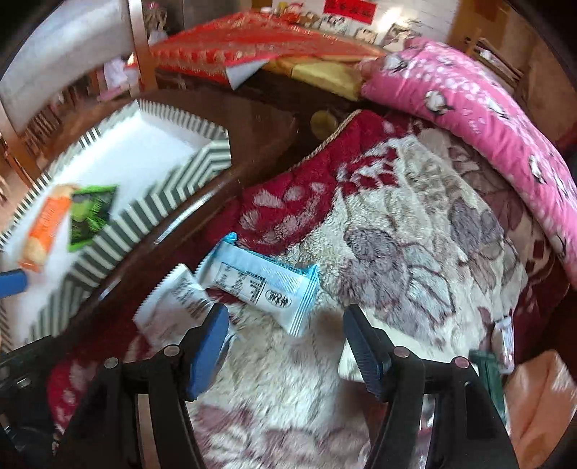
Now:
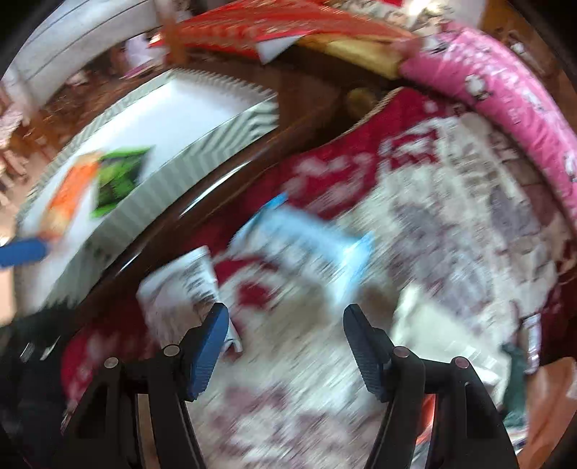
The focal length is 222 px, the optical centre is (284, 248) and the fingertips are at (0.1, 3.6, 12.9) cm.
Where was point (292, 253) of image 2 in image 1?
[248, 284]
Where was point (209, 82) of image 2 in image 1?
[172, 116]
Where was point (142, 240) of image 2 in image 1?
[118, 271]
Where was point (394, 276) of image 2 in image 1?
[348, 299]
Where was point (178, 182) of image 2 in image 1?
[148, 216]
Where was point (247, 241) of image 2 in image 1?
[209, 272]
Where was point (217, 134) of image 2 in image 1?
[179, 171]
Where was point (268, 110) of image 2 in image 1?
[222, 147]
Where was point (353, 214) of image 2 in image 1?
[306, 243]
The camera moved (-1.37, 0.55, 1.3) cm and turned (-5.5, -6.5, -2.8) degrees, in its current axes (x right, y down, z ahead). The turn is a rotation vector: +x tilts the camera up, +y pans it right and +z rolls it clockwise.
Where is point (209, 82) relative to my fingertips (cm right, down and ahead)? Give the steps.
In image 1: (172, 116)
Lens distortion: too large to triangulate
Estimated depth ≈ 19.0 cm
Right of the camera ≈ -8.6 cm
Down from the camera ≈ -19.1 cm
From the fingertips = (right, down, depth) - fingertips = (-8.6, -19.1, 19.0) - (0.1, 3.6, 12.9) = (-8.7, -22.7, 6.1) cm
Is that point where the fingertips would close? no
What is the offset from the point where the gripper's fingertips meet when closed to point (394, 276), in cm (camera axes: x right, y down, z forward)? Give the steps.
In image 1: (348, 299)
Lens distortion: too large to triangulate
Estimated depth ≈ 13.6 cm
Right of the camera ≈ 7.4 cm
Down from the camera ≈ 1.9 cm
From the fingertips = (right, down, depth) - fingertips = (7.4, 1.9, 13.6) - (0.1, 3.6, 12.9) = (7.3, -1.7, 0.7) cm
Is that point where the fingertips would close? no
